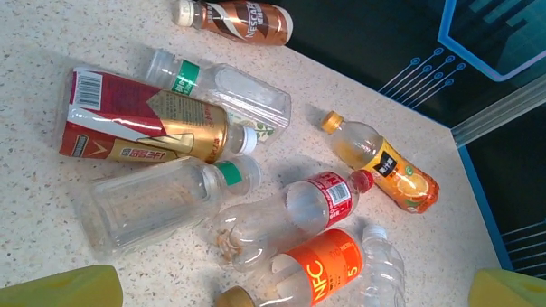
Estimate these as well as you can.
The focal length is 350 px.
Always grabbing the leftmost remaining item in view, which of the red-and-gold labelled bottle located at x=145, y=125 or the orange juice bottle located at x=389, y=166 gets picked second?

The orange juice bottle.

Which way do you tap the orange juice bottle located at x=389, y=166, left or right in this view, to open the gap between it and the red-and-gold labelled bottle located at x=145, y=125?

Right.

